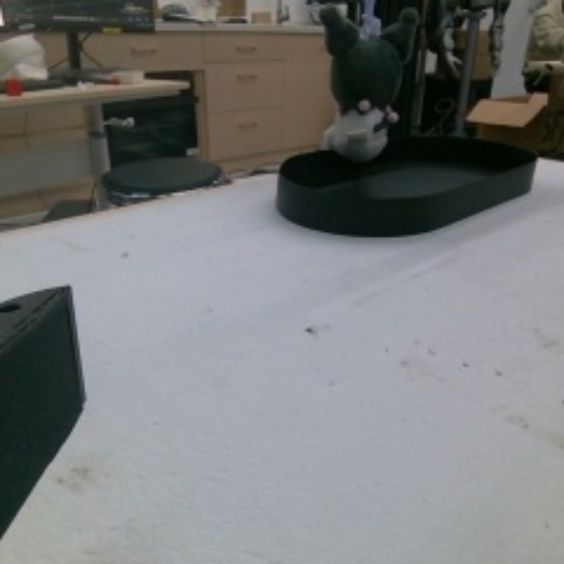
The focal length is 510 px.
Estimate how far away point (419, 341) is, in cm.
25.0
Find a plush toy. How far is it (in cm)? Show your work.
Pixel: (367, 57)
Endpoints: (364, 161), (368, 39)
Size in the image = √((368 − 364)² + (161 − 39)²) = 122 px
Real size ≈ 11.1 cm
Depth = focal length × real size ÷ size in the image = 510 × 11.1 ÷ 122 = 46.4 cm
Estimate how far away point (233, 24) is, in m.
2.710
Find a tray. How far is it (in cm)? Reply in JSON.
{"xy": [454, 170], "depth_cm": 56.5}
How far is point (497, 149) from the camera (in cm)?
55.3
